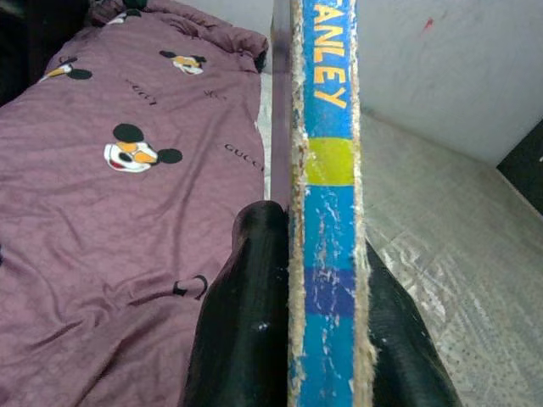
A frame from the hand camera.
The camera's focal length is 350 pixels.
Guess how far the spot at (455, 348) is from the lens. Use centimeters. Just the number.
61.6
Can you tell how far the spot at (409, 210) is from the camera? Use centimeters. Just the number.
94.2
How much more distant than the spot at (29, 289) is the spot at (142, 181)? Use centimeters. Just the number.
19.4
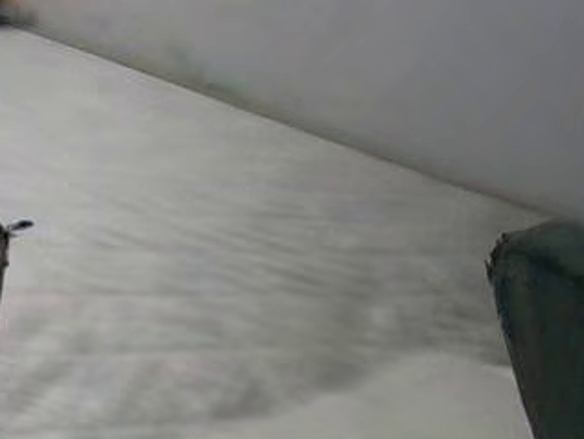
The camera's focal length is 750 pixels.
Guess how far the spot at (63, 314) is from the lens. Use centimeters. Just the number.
73.7
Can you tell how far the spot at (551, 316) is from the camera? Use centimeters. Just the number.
9.2
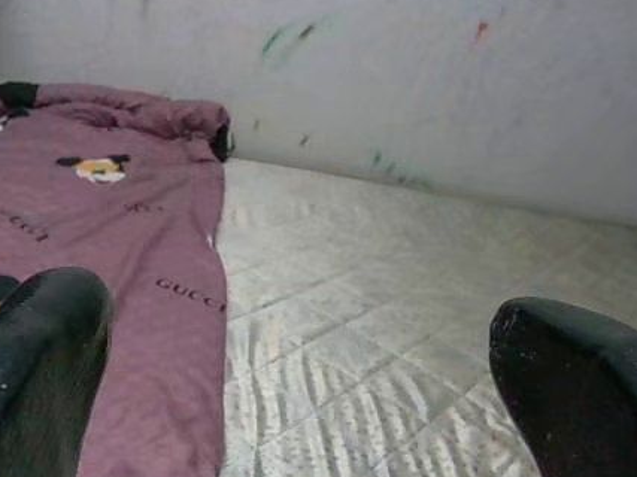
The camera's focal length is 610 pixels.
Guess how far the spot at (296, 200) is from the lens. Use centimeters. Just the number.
127.9
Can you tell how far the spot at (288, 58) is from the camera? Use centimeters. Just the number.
138.4
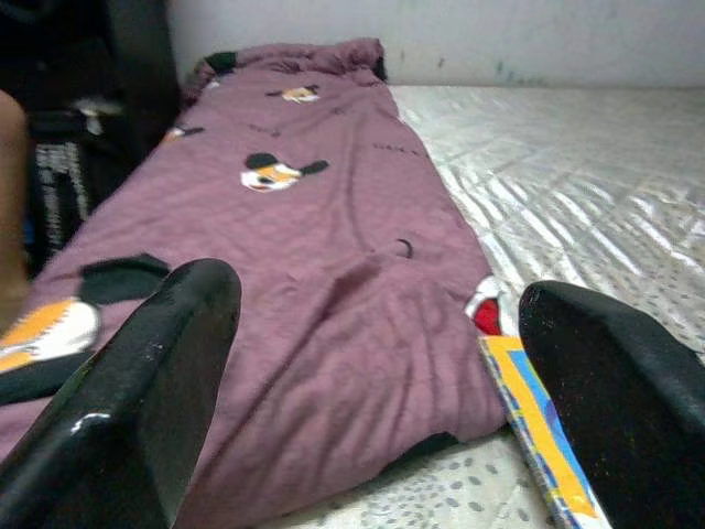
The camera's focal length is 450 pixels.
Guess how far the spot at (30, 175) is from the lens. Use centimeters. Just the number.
103.6
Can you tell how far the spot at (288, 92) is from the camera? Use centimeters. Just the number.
109.2
